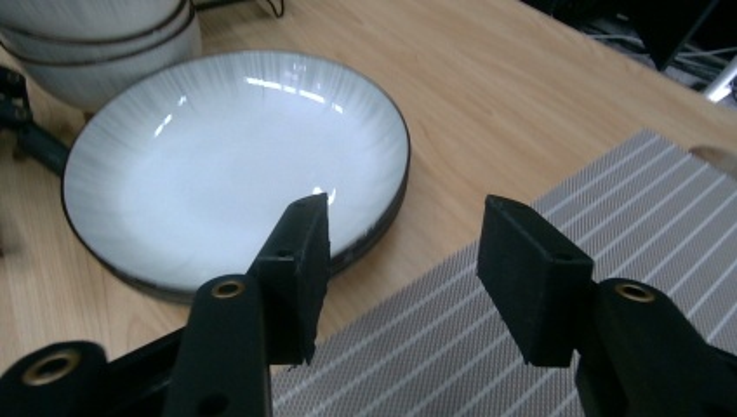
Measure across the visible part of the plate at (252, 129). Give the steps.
True size ≈ 17.8 cm
Edge pixels: (63, 198), (409, 141)
Size in the image = √((409 − 63)² + (198 − 141)²) = 351 px
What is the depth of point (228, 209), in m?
0.221
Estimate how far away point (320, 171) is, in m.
0.241
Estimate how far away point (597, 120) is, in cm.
31.0
